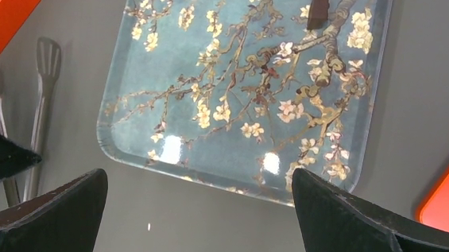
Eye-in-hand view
Ignoring sideways offset, the blossom-print tray at <228, 98> is ahead of the fingertips along the approach axis by 17.5cm.
In the left-right direction, the chocolate at <319, 10> is displaced from the claw by 11.6cm right.
To grasp the blossom-print tray at <228, 98>, the jaws have to slide right.
Along where the gripper points, the separation between its tips and the chocolate at <319, 10> is 21.0cm.
